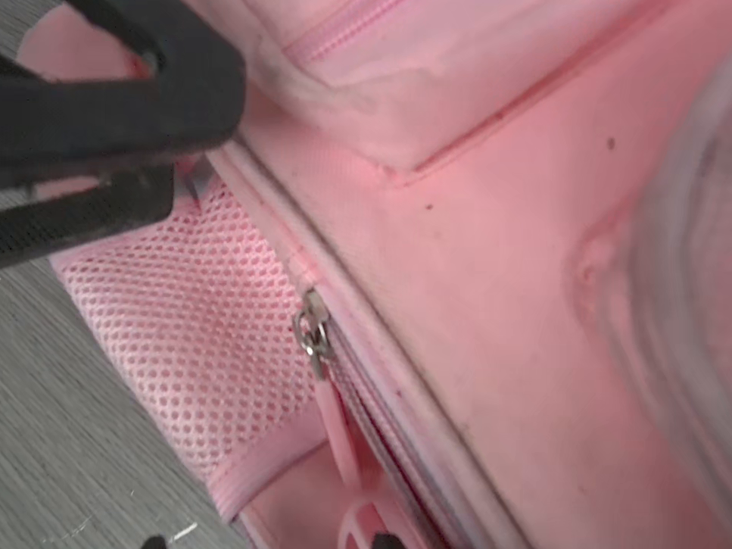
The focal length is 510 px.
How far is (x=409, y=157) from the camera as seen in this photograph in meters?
0.107

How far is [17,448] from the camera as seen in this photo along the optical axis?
6.88 inches

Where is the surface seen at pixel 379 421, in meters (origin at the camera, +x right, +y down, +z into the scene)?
(0.002, 0.028, 0.106)

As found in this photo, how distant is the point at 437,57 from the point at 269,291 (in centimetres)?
6.9

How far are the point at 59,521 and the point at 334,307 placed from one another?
140 millimetres

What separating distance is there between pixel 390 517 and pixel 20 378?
157 mm

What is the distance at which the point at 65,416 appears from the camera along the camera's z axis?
17.7cm

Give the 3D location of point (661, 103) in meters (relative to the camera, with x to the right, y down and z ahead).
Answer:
(0.054, -0.030, 0.107)

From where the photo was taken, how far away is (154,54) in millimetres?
72

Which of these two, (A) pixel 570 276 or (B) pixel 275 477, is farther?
(B) pixel 275 477

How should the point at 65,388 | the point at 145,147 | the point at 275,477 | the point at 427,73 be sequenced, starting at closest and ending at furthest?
the point at 145,147, the point at 427,73, the point at 275,477, the point at 65,388

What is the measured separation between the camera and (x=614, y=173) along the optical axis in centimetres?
10.4

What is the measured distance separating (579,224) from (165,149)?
0.250ft

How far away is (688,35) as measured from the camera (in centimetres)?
11.0

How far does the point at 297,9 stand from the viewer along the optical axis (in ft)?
0.352

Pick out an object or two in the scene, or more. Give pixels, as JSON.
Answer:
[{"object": "mesh side pocket", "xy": [200, 322]}]

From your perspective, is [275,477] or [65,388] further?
[65,388]

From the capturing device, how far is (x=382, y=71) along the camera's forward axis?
10.0cm
